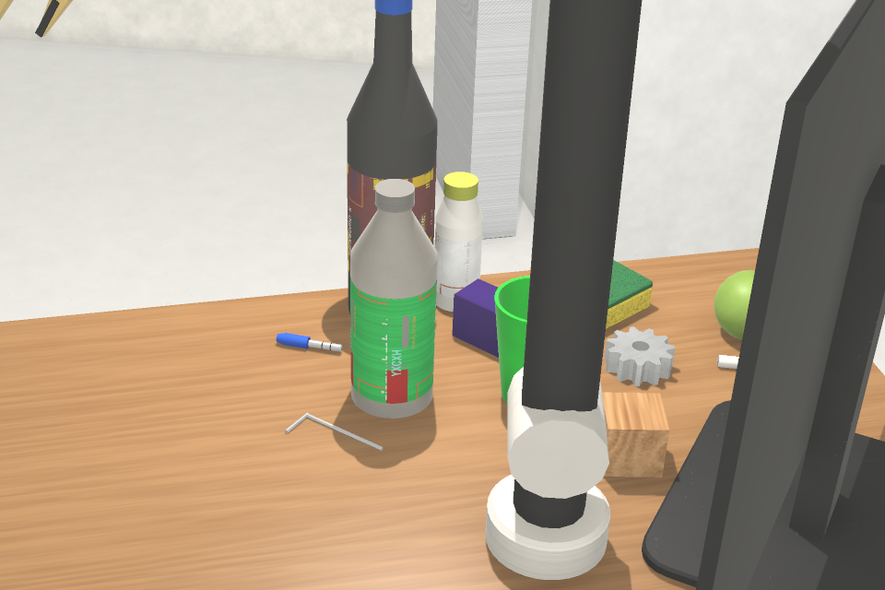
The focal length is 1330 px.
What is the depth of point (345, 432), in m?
1.056
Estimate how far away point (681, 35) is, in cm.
246.7
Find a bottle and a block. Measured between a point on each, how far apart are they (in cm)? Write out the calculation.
Bottle: at (457, 237), depth ≈ 117.0 cm
Block: at (635, 434), depth ≈ 100.3 cm
Offset in the image plane ≈ 20.4 cm
Depth offset = 117.0 − 100.3 = 16.7 cm
Total distance = √(offset in the image plane² + depth offset²) = √(20.4² + 16.7²) = 26.4 cm
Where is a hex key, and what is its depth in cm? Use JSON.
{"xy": [334, 428], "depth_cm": 106.1}
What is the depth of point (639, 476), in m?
1.025
